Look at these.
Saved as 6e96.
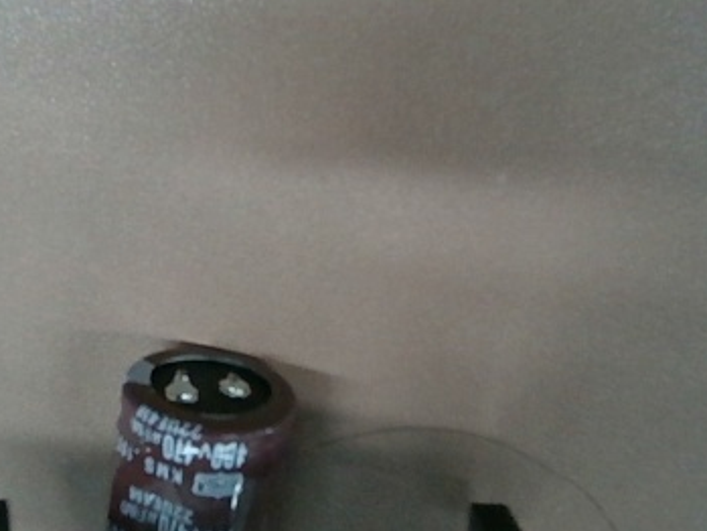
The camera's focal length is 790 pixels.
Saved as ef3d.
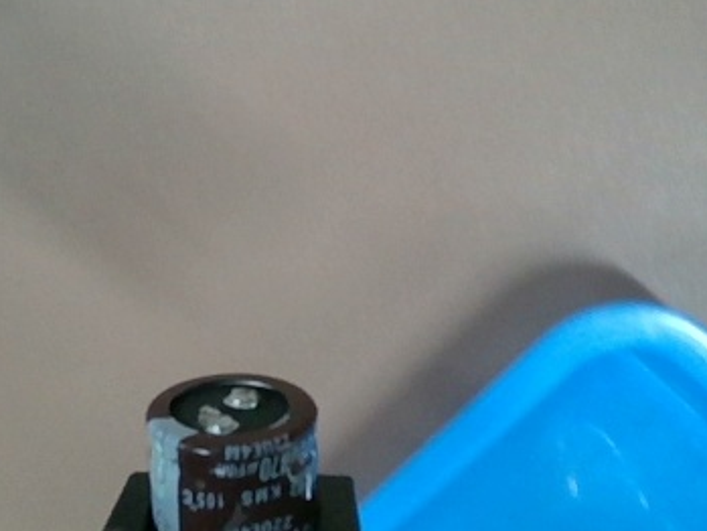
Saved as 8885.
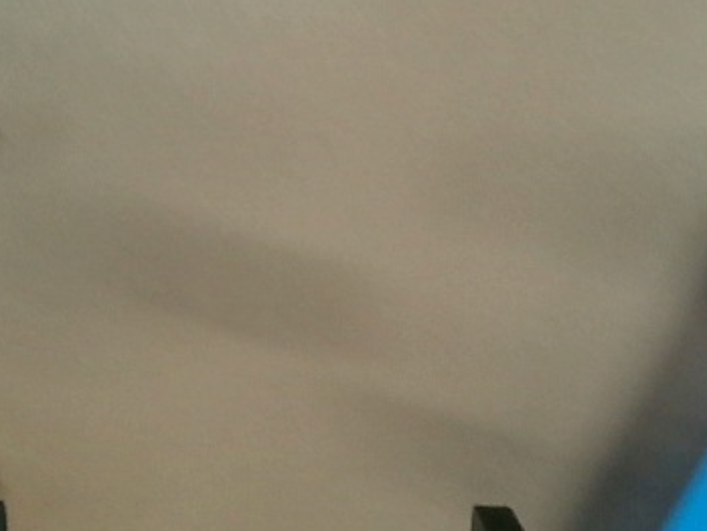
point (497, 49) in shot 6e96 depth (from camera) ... 129mm
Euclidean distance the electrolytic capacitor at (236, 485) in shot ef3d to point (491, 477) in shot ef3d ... 199mm
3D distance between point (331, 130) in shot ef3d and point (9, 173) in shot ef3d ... 127mm
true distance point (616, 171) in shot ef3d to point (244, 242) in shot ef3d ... 136mm
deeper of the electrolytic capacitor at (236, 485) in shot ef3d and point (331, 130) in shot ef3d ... point (331, 130) in shot ef3d
